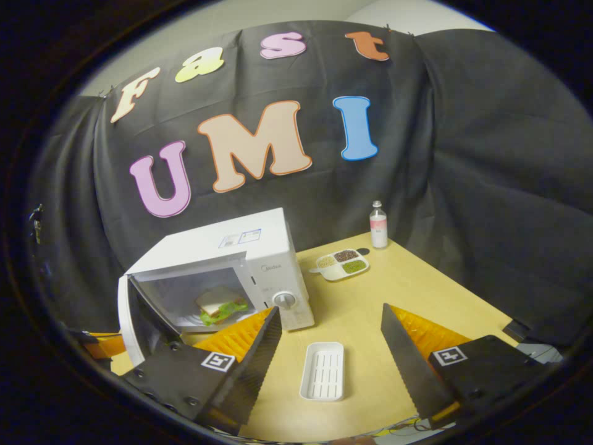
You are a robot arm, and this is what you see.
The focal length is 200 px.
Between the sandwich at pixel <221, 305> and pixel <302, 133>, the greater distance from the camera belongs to pixel <302, 133>.
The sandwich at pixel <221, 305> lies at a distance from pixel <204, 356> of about 430 mm.
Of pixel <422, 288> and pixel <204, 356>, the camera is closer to pixel <204, 356>.
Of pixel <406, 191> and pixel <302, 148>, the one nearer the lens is pixel <302, 148>.
